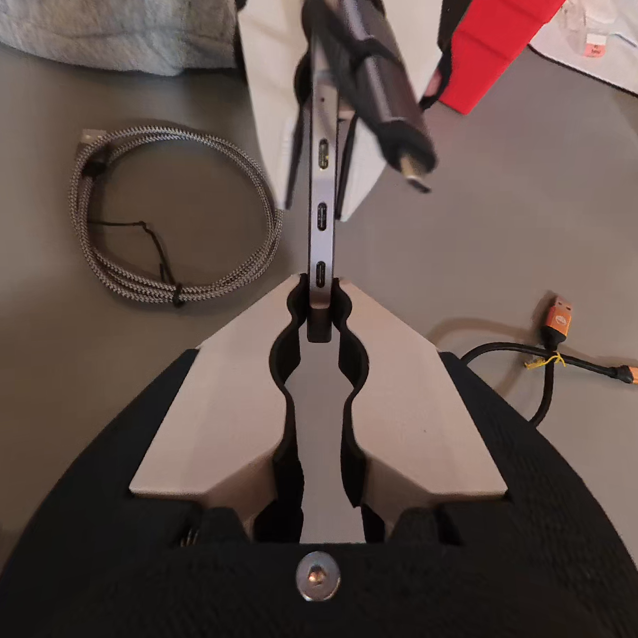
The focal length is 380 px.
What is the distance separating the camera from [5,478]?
151 millimetres

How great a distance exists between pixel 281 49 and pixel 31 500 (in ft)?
0.61

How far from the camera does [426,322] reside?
0.22 m

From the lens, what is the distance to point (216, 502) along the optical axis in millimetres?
65

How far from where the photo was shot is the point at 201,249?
0.672 ft

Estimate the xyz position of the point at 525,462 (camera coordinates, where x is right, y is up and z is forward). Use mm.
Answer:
(37, -26, 69)

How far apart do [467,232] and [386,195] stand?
0.199 feet

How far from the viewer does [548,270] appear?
260 mm

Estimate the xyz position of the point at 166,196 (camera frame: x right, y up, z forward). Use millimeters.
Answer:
(-84, 68, 211)

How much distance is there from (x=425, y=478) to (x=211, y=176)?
0.684 feet

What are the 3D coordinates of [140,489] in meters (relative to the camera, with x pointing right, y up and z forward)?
(-0.030, -0.029, 0.066)

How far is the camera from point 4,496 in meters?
0.15

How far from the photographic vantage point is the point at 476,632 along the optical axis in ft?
0.15

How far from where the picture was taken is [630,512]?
0.689ft

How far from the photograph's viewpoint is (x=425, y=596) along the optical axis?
49mm

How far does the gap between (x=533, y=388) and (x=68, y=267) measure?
0.26 m
